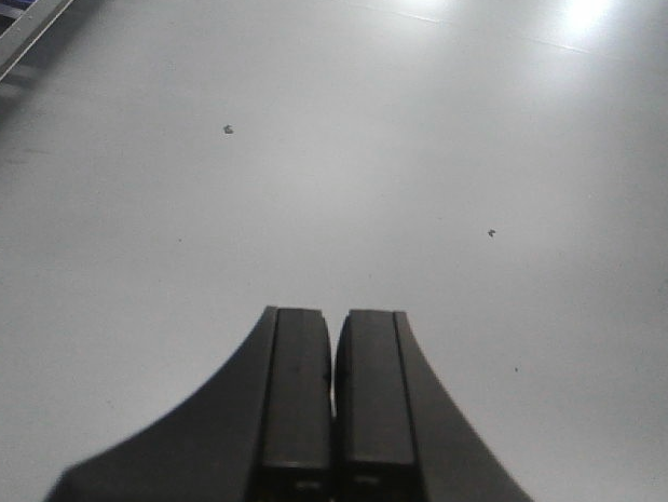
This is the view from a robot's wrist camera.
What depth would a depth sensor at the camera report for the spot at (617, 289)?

1.76 meters.

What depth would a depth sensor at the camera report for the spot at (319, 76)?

1.55 meters.

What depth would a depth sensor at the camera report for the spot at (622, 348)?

1.16 meters.

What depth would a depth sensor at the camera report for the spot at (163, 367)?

1.60 meters.

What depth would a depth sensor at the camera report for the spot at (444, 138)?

1.54 meters.

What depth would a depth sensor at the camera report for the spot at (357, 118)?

1.49 meters.

